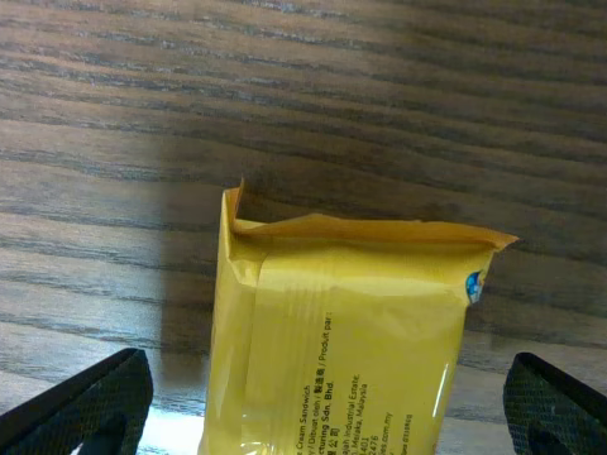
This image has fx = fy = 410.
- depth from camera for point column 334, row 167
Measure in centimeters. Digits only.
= 9.9
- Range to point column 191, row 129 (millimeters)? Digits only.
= 100
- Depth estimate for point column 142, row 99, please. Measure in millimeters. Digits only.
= 99
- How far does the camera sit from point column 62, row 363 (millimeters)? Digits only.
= 110
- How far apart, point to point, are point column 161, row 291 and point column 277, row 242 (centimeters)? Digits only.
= 4.0
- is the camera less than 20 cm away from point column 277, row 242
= yes
